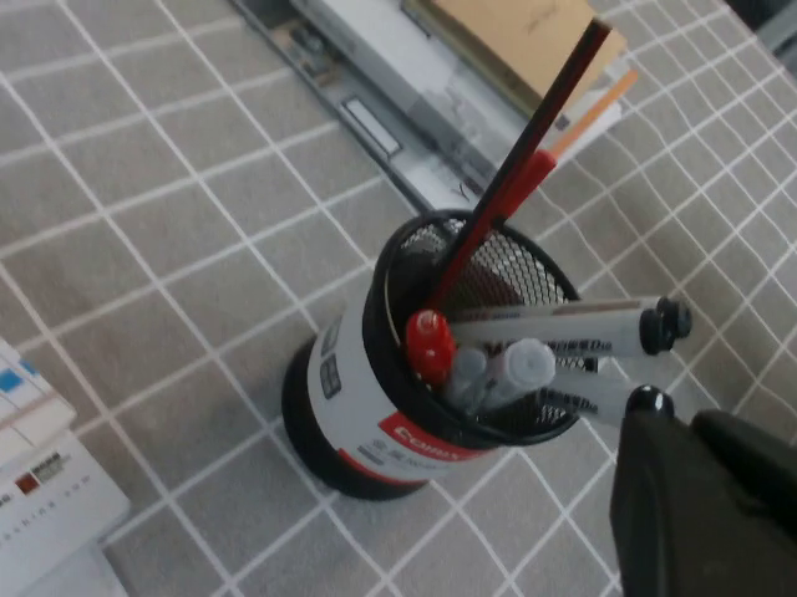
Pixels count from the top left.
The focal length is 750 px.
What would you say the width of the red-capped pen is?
15 mm
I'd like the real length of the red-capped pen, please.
24 mm
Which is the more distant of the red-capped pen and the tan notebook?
the tan notebook
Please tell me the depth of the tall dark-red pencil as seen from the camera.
243 mm
